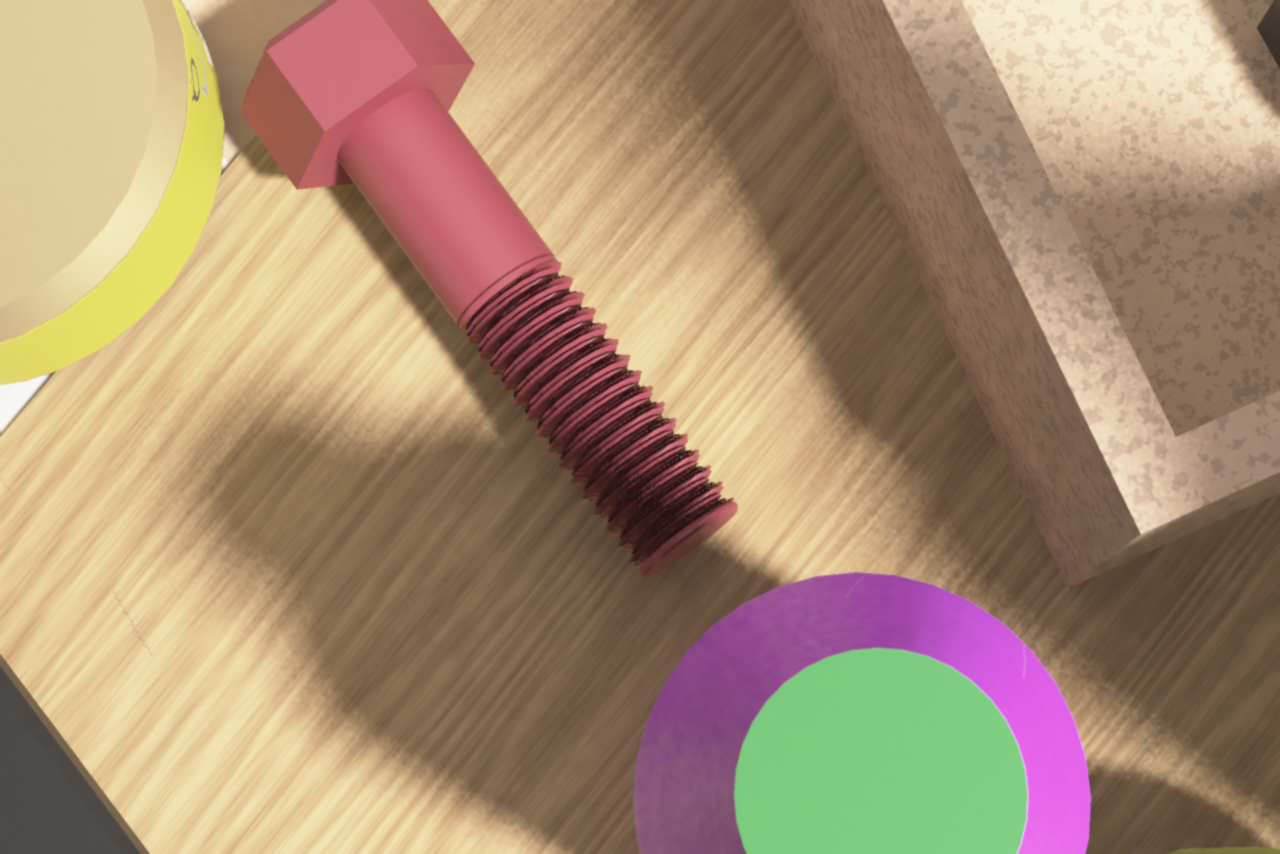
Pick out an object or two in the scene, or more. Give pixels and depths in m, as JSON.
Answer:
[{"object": "bolt", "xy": [478, 255], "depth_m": 0.382}]

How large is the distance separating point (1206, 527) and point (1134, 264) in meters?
0.045

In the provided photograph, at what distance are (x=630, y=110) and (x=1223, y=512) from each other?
120 mm

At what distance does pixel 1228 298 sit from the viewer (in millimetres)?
398

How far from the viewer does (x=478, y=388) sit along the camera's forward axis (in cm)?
40.4

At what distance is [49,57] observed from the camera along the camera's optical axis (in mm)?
380

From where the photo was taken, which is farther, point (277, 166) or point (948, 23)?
point (277, 166)

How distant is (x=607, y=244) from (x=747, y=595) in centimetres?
6.4

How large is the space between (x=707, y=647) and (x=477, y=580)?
11.3cm

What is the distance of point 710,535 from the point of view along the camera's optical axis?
0.389 m

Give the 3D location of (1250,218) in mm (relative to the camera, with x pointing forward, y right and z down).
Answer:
(400, 101, -35)

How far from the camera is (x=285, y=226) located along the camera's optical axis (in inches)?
16.14

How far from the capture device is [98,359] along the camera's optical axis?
408 mm

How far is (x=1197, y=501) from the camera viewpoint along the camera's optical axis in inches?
12.62

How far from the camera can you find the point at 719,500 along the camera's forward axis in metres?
0.380

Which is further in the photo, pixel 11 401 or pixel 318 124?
pixel 11 401

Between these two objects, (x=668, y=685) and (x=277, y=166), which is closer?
(x=668, y=685)

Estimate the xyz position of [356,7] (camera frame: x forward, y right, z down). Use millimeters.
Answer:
(383, -45, -67)
